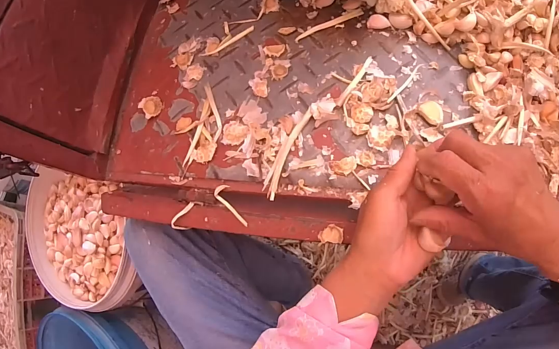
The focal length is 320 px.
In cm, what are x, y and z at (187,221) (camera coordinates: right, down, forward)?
(-9.9, 4.9, 32.4)

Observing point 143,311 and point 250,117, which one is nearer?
point 250,117

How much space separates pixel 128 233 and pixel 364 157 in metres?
0.31

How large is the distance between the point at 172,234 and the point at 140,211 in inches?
2.18

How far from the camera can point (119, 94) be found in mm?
350

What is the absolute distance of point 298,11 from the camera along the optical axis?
1.168ft

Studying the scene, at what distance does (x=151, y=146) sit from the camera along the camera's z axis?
0.35m

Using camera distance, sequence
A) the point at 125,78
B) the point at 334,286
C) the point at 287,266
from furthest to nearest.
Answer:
the point at 287,266 → the point at 125,78 → the point at 334,286

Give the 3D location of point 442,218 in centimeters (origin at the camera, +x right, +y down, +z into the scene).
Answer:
(12.1, 3.3, 21.1)

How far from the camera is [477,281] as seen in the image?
458mm

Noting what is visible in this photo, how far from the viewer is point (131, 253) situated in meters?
0.37

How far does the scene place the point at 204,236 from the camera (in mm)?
414

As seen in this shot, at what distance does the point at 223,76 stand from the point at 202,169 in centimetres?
11.3

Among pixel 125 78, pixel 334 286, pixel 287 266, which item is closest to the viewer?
pixel 334 286

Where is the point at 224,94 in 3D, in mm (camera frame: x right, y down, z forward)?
(-65, -91, 350)

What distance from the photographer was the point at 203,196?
0.32 metres

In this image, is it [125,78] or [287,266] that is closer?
[125,78]

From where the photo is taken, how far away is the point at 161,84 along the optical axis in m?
0.36

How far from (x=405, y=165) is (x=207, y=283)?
0.27m

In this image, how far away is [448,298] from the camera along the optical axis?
53.1 cm

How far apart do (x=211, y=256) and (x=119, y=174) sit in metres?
0.16

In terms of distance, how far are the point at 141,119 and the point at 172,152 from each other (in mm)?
69
